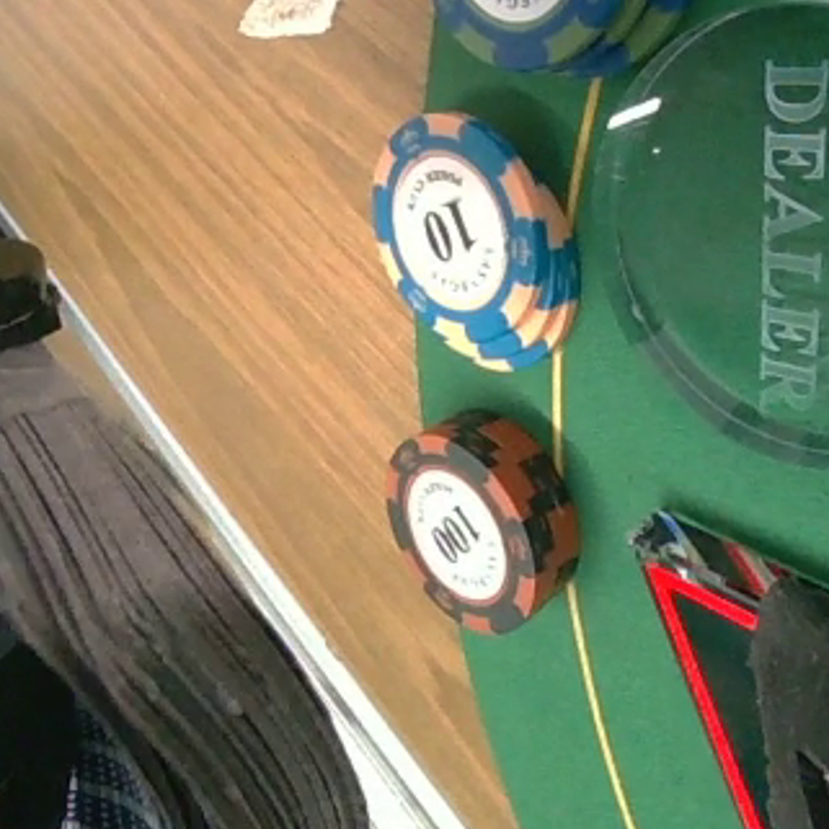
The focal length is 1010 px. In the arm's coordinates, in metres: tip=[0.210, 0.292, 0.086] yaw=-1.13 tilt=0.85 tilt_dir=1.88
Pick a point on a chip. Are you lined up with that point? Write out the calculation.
Chip: at (479, 507)
Where the gripper would land if lowered vertically: (777, 432)
Gap right in the picture ~ -0.051 m
Gap up in the picture ~ -0.033 m
Picture right, in the arm's axes = (cos(yaw), sin(yaw)) = (cos(-1.13), sin(-1.13)) = (0.427, -0.904)
Picture up, in the arm's axes = (-sin(yaw), cos(yaw)) = (0.904, 0.427)
Move = gap right * picture right + gap up * picture up = -0.051 * (0.427, -0.904) + (-0.033) * (0.904, 0.427) = (-0.052, 0.032) m
Target = tip + move = (0.210, 0.292) + (-0.052, 0.032) = (0.158, 0.324) m
Distance to move = sqrt((-0.052)**2 + 0.032**2) = 0.061 m
Lined up (within 0.02 m)? 0.061 >= 0.02, so no
